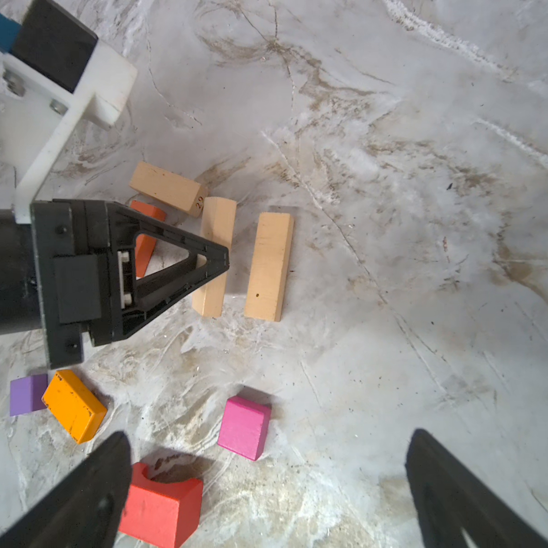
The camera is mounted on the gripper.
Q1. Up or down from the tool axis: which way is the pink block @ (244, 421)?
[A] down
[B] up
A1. A

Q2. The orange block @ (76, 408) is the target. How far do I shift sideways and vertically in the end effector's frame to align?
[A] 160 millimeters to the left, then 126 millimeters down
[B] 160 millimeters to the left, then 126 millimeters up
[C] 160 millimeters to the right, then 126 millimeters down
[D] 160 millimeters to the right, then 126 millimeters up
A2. A

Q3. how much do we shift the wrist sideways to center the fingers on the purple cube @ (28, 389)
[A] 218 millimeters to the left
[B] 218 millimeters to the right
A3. A

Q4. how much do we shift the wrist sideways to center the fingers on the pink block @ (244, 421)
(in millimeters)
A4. 15 millimeters to the left.

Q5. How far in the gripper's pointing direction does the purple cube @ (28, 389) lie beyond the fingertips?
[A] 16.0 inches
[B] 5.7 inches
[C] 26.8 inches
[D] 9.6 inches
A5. B

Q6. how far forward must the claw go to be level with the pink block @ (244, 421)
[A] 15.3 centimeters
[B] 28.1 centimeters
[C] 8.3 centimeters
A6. C

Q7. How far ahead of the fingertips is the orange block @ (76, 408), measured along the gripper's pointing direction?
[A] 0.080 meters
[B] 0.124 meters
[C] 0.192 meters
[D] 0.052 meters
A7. B

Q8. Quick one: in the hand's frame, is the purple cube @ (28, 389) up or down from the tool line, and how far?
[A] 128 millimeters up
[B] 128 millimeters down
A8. B

